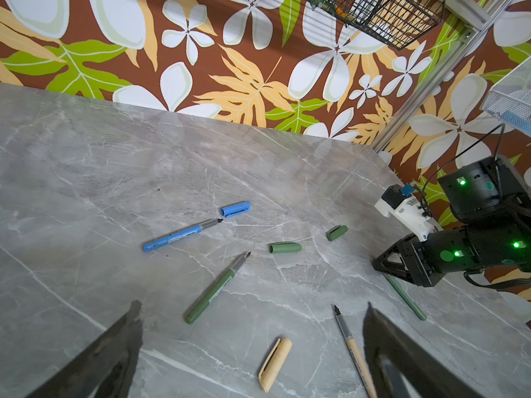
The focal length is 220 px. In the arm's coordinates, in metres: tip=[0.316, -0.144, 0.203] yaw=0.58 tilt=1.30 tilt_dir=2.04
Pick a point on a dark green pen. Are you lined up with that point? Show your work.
Dark green pen: pixel (221, 282)
Going straight down, the gripper lands at: (182, 393)
Error right in the image ≈ 0.025 m
Error up in the image ≈ 0.106 m
Image right, in the arm's axes = (cos(yaw), sin(yaw)) = (cos(0.58), sin(0.58)) = (0.836, 0.548)
Image up, in the arm's axes = (-sin(yaw), cos(yaw)) = (-0.548, 0.836)
Move = error right × image right + error up × image up = 0.025 × (0.836, 0.548) + 0.106 × (-0.548, 0.836) = (-0.037, 0.102) m
New position = tip + move = (0.316, -0.144) + (-0.037, 0.102) = (0.279, -0.042) m
Length of the move = √((-0.037)² + 0.102²) = 0.109 m
Lined up (within 0.02 m)? 0.109 ≥ 0.02, so no
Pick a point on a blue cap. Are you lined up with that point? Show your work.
Blue cap: pixel (241, 208)
Going straight down, the gripper lands at: (182, 393)
Error right in the image ≈ 0.047 m
Error up in the image ≈ 0.234 m
Image right, in the arm's axes = (cos(yaw), sin(yaw)) = (cos(0.58), sin(0.58)) = (0.836, 0.548)
Image up, in the arm's axes = (-sin(yaw), cos(yaw)) = (-0.548, 0.836)
Move = error right × image right + error up × image up = 0.047 × (0.836, 0.548) + 0.234 × (-0.548, 0.836) = (-0.089, 0.221) m
New position = tip + move = (0.316, -0.144) + (-0.089, 0.221) = (0.227, 0.077) m
Length of the move = √((-0.089)² + 0.221²) = 0.238 m
Lined up (within 0.02 m)? 0.238 ≥ 0.02, so no
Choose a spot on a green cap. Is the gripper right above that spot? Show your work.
Green cap: pixel (280, 246)
Going straight down, the gripper lands at: (182, 393)
Error right in the image ≈ 0.116 m
Error up in the image ≈ 0.176 m
Image right, in the arm's axes = (cos(yaw), sin(yaw)) = (cos(0.58), sin(0.58)) = (0.836, 0.548)
Image up, in the arm's axes = (-sin(yaw), cos(yaw)) = (-0.548, 0.836)
Move = error right × image right + error up × image up = 0.116 × (0.836, 0.548) + 0.176 × (-0.548, 0.836) = (0.001, 0.211) m
New position = tip + move = (0.316, -0.144) + (0.001, 0.211) = (0.317, 0.067) m
Length of the move = √(0.001² + 0.211²) = 0.211 m
Lined up (within 0.02 m)? 0.211 ≥ 0.02, so no
